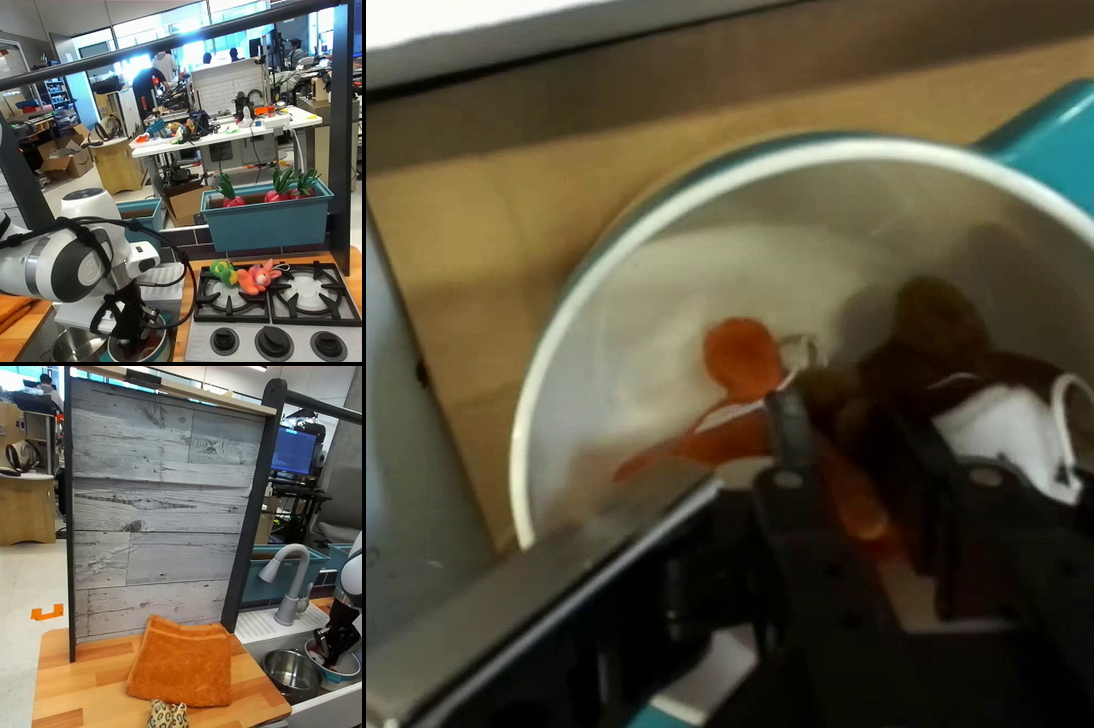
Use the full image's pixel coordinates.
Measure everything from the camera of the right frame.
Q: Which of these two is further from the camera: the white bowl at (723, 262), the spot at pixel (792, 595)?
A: white bowl at (723, 262)
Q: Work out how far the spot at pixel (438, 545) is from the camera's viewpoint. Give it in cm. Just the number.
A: 19.2
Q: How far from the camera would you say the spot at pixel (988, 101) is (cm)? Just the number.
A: 18.4
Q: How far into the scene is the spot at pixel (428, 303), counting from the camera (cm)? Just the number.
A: 19.3
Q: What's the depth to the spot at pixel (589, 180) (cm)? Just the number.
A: 18.5
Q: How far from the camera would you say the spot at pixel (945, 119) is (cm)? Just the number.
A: 18.5
